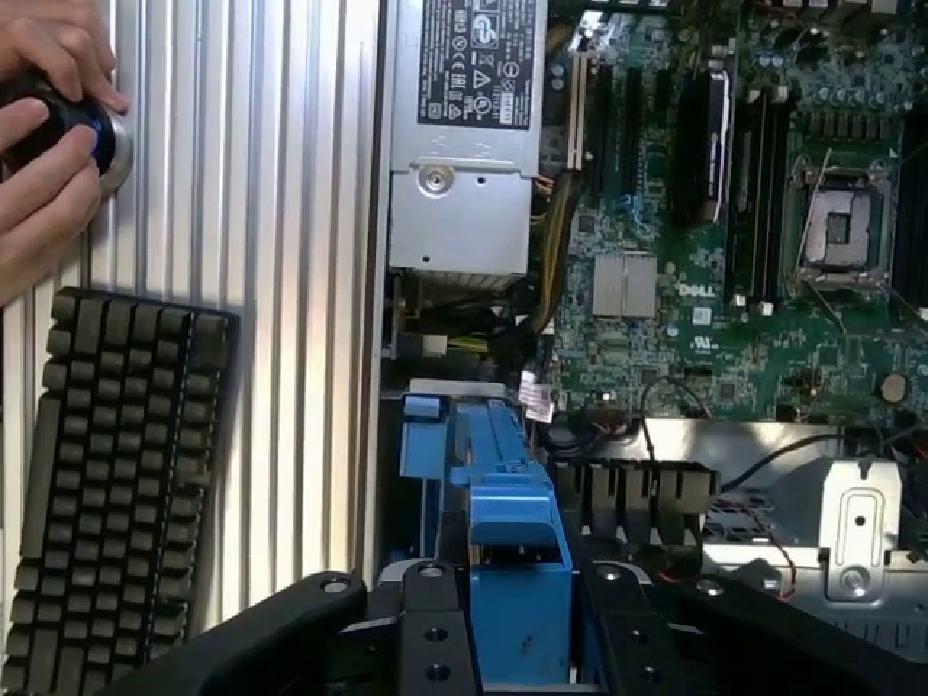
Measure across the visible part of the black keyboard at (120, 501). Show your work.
Real size ~ 12.0 cm
Edge pixels: (27, 487), (201, 514)
Size in the image = sqrt((201 - 27)**2 + (514 - 487)**2) = 176 px
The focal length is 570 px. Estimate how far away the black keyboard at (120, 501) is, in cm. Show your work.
Depth = focal length * real size / size in the image = 570 * 12.0 / 176 = 38.9 cm
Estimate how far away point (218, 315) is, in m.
0.398
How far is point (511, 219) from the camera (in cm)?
25.8
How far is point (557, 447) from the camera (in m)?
0.403
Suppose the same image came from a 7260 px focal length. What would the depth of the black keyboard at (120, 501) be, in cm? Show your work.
Depth = focal length * real size / size in the image = 7260 * 12.0 / 176 = 495.0 cm
